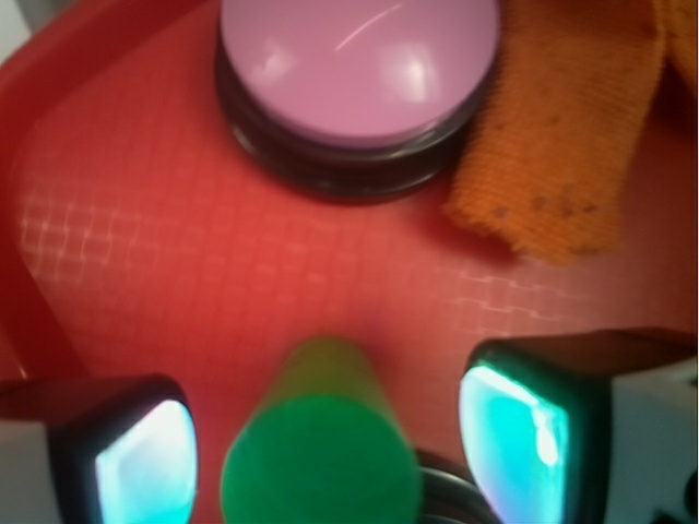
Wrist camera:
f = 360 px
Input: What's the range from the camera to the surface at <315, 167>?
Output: ~10.0cm.
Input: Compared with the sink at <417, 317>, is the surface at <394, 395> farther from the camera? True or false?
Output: Not found.
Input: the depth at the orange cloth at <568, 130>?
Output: ~8.7cm.
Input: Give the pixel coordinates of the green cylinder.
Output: <318, 463>
